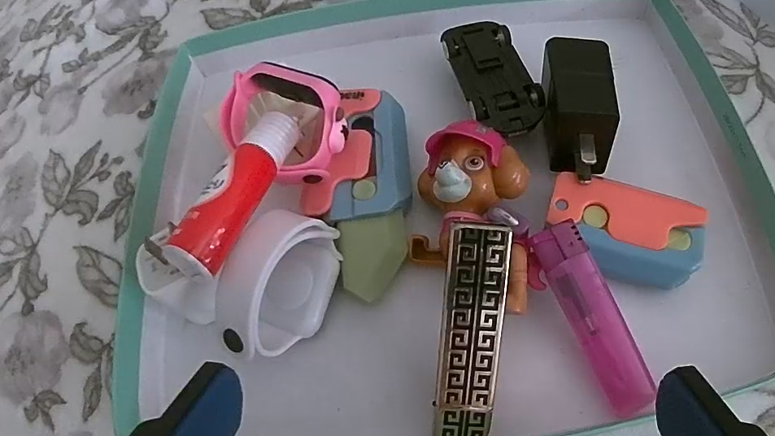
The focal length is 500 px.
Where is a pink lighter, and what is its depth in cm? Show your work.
Position in the image: (587, 302)
Edges: (572, 329), (618, 305)
Size in the image = √((618 - 572)² + (329 - 305)²) = 52 px
Real size ≈ 2.0 cm
Depth = focal length · real size / size in the image = 500 · 2.0 / 52 = 19.2 cm
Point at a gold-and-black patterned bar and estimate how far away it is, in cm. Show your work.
Position in the image: (478, 247)
Edges: (440, 332), (499, 337)
Size in the image = √((499 - 440)² + (337 - 332)²) = 59 px
Real size ≈ 2.0 cm
Depth = focal length · real size / size in the image = 500 · 2.0 / 59 = 16.9 cm
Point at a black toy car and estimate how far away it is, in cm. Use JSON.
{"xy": [501, 93], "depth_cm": 22.9}
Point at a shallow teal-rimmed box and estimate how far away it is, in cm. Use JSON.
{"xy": [768, 210], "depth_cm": 19.6}
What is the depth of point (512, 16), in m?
0.28
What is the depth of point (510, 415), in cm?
18.5
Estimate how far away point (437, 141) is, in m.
0.20
